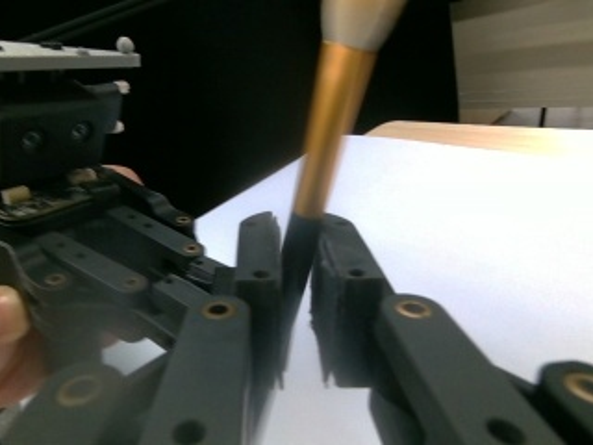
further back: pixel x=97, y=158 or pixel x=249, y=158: pixel x=249, y=158
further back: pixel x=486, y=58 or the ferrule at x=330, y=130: pixel x=486, y=58
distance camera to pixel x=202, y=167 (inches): 43.4
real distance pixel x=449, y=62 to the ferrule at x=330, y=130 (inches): 53.5
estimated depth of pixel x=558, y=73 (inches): 54.6
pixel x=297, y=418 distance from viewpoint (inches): 9.4
